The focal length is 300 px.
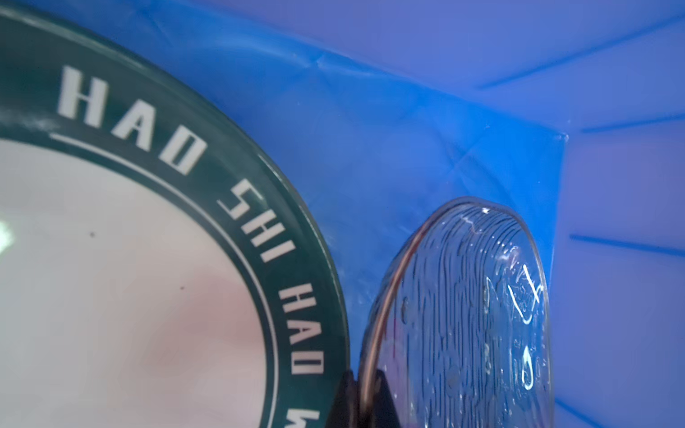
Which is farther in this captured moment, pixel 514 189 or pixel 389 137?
pixel 514 189

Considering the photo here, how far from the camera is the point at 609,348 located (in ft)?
0.517

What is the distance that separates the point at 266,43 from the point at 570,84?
0.392ft

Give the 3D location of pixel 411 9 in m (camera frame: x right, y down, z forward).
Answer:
(0.020, -0.054, 0.084)

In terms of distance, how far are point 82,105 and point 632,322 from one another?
0.775 feet

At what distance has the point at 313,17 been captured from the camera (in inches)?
3.63

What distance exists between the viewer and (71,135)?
0.074 meters

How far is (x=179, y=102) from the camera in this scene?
76mm

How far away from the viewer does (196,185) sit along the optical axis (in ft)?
0.279

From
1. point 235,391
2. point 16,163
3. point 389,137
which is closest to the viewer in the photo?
point 16,163

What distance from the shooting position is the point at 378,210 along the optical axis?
0.127 m

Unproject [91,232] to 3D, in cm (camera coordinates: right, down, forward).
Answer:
(-6.3, 0.4, 8.1)

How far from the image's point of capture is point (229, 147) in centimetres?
8.3

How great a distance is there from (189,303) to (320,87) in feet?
0.262

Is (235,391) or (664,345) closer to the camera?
(235,391)

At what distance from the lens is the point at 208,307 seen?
0.094 metres

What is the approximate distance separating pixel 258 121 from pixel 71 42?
0.154 feet

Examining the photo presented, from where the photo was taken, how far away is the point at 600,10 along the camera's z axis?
0.246 ft

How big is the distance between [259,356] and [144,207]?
5.4cm

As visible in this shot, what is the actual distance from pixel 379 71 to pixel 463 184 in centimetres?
6.6

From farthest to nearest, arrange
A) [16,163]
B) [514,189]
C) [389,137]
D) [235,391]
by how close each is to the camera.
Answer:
[514,189]
[389,137]
[235,391]
[16,163]

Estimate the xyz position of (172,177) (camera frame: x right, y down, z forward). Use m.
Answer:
(-0.045, -0.009, 0.083)
